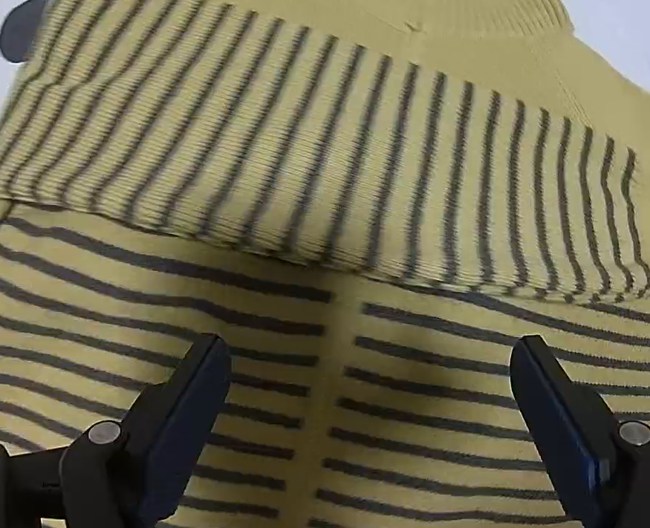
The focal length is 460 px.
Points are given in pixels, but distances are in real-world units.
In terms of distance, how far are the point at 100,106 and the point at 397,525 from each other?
285mm

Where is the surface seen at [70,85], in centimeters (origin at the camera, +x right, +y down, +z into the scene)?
(-15.9, -10.3, 23.5)

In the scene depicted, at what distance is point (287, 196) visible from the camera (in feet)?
0.781

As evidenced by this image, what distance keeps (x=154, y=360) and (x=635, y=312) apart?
0.288 metres

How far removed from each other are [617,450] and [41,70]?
32.9 cm

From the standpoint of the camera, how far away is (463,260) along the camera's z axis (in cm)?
24.0

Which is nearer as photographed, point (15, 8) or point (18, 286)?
point (18, 286)

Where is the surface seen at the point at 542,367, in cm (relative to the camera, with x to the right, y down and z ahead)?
(5.0, 2.6, 9.8)

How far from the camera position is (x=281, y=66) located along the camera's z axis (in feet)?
0.848

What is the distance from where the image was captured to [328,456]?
221mm

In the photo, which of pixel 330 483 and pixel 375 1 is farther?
pixel 375 1

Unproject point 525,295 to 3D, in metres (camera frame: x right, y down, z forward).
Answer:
(0.112, 0.020, 0.242)

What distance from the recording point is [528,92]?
0.900 ft

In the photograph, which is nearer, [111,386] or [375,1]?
[111,386]

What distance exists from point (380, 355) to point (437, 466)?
70mm

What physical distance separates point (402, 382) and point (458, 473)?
2.46 inches

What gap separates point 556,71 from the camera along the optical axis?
280 millimetres

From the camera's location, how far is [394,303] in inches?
9.36

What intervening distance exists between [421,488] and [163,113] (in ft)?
0.816

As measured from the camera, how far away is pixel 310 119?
0.252 m

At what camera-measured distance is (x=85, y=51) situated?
0.241m
